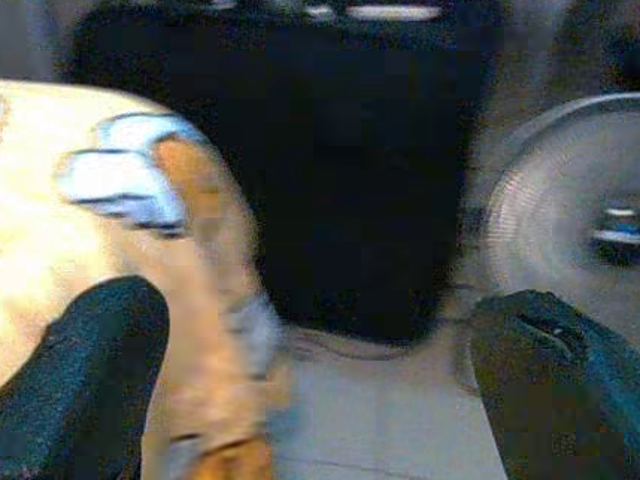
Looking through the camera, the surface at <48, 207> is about 0.44 meters away.
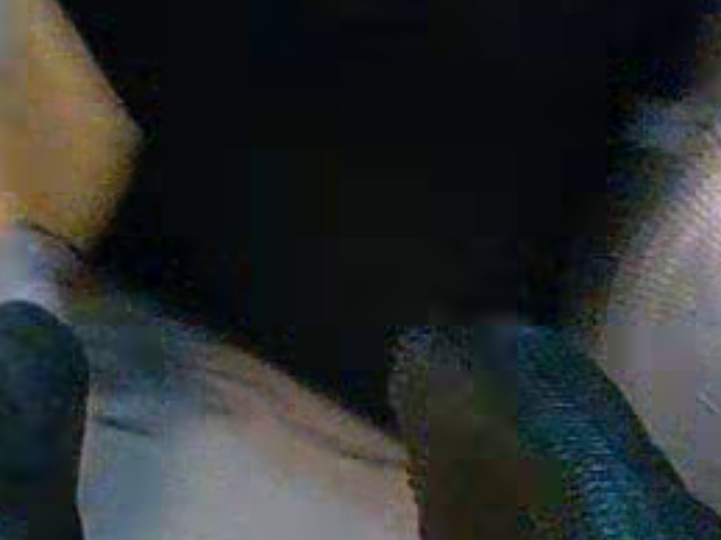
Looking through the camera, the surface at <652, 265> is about 0.90 meters away.
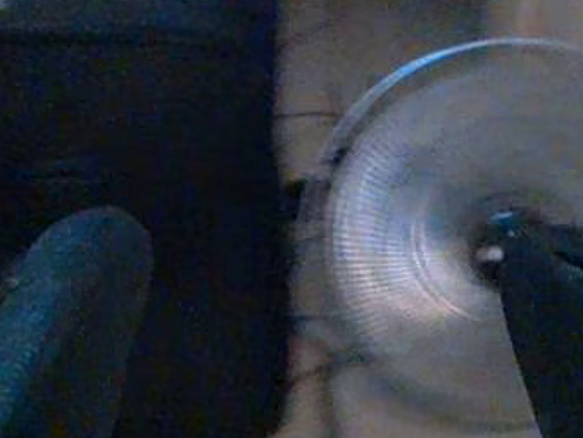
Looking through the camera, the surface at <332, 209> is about 0.74 meters away.
